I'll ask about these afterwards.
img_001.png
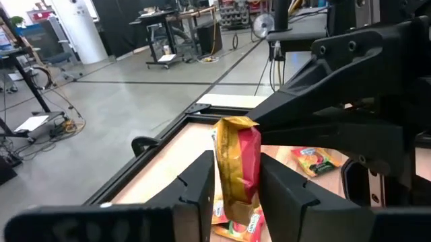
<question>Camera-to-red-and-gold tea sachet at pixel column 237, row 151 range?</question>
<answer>about 0.3 feet</answer>
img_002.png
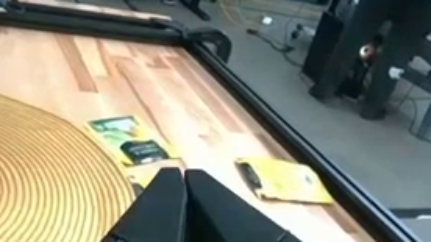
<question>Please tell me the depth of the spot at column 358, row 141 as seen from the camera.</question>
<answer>about 10.0 feet</answer>
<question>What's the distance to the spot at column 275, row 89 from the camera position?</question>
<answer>about 11.3 feet</answer>
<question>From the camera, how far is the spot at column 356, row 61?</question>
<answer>about 11.6 feet</answer>
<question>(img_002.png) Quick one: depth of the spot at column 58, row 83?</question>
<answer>about 1.8 feet</answer>
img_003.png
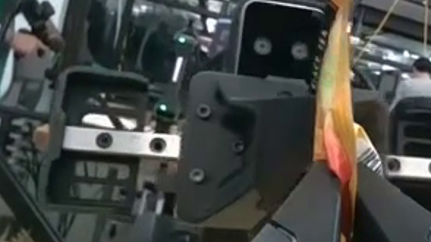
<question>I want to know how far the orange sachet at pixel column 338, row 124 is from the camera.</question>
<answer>about 0.3 feet</answer>
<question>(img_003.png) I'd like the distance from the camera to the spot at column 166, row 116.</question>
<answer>about 0.7 feet</answer>
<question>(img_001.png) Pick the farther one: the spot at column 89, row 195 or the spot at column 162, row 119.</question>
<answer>the spot at column 162, row 119</answer>
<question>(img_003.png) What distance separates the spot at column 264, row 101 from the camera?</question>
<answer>about 0.6 feet</answer>
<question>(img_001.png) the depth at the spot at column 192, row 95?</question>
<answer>about 8.9 feet</answer>
